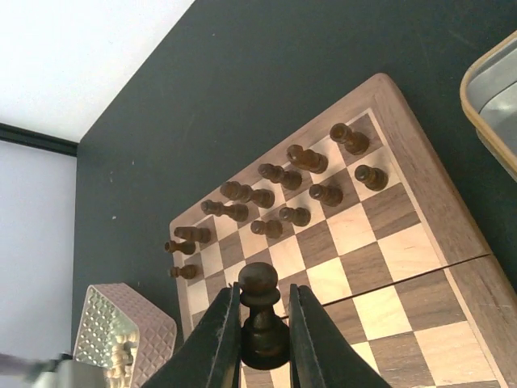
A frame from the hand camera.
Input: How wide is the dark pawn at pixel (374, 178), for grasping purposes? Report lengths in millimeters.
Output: About 13 millimeters.
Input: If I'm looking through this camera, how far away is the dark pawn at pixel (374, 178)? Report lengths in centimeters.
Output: About 20.6 centimeters.
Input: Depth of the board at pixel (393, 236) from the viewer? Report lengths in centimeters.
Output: About 20.6 centimeters.
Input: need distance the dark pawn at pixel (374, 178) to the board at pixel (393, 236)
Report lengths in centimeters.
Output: About 4.0 centimeters.
